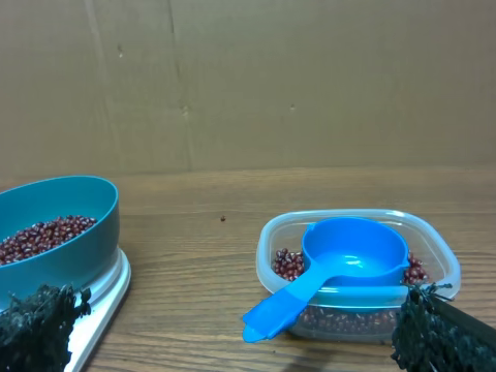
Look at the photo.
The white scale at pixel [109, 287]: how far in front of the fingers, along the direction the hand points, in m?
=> The axial distance from the jaws to the white scale at pixel [109, 287] is 0.19 m.
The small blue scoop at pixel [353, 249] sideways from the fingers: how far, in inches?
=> To line the gripper up with the small blue scoop at pixel [353, 249], it needs to move 4 in right.
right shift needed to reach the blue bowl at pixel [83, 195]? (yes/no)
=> No
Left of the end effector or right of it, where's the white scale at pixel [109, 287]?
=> For alignment with the white scale at pixel [109, 287], the direction of travel is left.
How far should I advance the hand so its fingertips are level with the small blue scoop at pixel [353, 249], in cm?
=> The gripper's remaining advance to be level with the small blue scoop at pixel [353, 249] is 20 cm.
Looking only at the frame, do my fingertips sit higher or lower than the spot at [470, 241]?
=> In the frame, the fingertips appear lower than the spot at [470, 241].
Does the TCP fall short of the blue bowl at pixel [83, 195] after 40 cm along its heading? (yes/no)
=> No
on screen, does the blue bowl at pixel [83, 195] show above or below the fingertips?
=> The blue bowl at pixel [83, 195] appears above the fingertips in the picture.
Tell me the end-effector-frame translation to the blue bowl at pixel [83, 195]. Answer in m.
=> The fingertips will meet the blue bowl at pixel [83, 195] after a gripper-frame move of 0.19 m left, 0.10 m down and 0.28 m forward.
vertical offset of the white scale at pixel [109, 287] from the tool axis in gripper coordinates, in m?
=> The gripper's vertical error to the white scale at pixel [109, 287], expressed in its own frame, is 0.16 m down.
